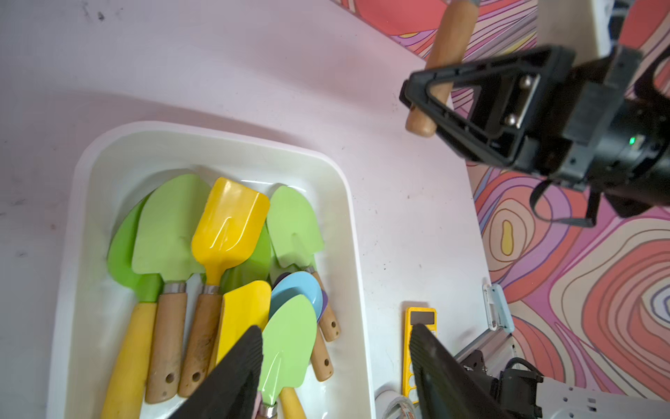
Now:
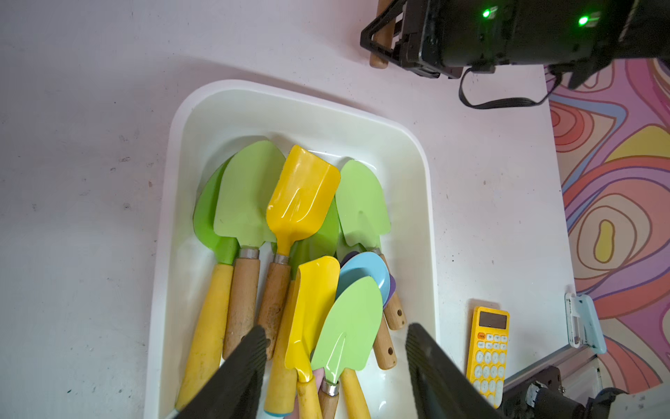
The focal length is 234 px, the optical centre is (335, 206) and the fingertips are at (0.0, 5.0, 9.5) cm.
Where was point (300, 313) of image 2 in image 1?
[229, 341]
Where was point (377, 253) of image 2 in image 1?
[309, 272]
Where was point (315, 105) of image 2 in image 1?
[239, 142]
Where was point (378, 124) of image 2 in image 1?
[303, 155]
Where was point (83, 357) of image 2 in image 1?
out of view
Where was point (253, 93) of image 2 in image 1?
[172, 133]
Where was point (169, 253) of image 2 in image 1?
[74, 298]
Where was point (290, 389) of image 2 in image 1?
out of view
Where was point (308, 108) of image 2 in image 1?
[232, 143]
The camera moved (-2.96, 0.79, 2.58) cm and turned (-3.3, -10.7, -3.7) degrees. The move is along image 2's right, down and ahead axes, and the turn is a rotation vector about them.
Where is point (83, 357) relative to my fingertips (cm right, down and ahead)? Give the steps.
In image 1: out of view, so can't triangulate
Depth by eye ≈ 17.6 cm
Right of the camera ≈ -19.0 cm
Down from the camera ≈ 10.7 cm
Offset = (right, down, depth) − fingertips = (-19.0, 10.7, 17.6) − (0.0, 5.0, 9.5) = (-19.0, 5.7, 8.1) cm
Is that point where the fingertips would close? no
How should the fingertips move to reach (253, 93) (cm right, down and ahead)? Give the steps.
In image 1: (172, 133)
Lens distortion: small, but non-square pixels can throw off triangulation
Depth by eye ≈ 18.5 cm
Right of the camera ≈ -6.5 cm
Down from the camera ≈ -8.4 cm
Offset = (right, down, depth) − fingertips = (-6.5, -8.4, 18.5) − (0.0, 5.0, 9.5) = (-6.5, -13.4, 9.0) cm
Is that point where the fingertips would close? no
